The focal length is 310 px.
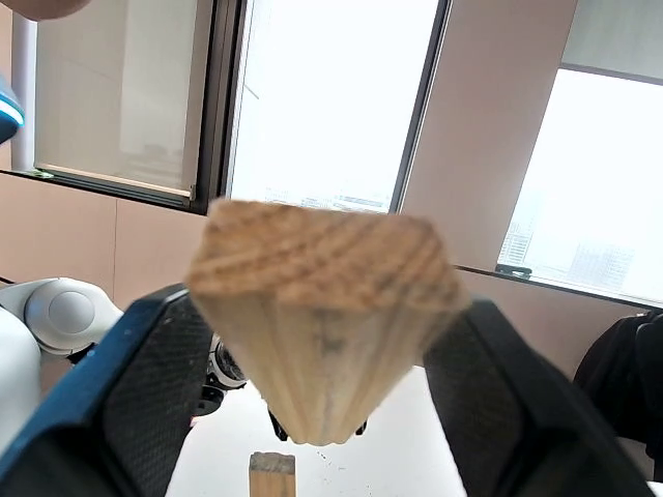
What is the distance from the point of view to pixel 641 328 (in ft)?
3.539

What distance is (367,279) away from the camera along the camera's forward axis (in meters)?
0.064

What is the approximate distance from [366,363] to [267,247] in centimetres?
3.8

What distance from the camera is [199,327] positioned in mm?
83

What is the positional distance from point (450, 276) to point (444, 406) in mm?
35

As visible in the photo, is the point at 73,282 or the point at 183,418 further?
the point at 73,282

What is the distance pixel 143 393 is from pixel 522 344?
0.076 m

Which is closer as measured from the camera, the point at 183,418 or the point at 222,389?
the point at 183,418

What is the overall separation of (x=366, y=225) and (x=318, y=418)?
0.070 m

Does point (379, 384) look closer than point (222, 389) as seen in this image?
Yes

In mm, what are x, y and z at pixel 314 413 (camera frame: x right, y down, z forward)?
(-3, 48, 102)

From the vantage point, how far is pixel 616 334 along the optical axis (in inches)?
44.16

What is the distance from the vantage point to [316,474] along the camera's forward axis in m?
0.508

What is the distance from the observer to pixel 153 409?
64 mm

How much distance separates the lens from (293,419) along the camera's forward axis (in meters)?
0.110

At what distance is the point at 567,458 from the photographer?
0.049m

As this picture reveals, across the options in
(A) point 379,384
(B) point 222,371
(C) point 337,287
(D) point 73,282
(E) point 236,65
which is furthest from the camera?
(E) point 236,65

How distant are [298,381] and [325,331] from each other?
25 millimetres

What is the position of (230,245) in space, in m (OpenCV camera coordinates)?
(-0.019, -0.004, 0.066)

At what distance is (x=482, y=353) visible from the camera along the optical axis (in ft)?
0.211

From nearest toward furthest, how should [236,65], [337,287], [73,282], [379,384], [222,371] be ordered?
[337,287], [379,384], [73,282], [222,371], [236,65]

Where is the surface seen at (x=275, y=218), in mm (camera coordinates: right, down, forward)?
(-10, -10, 69)
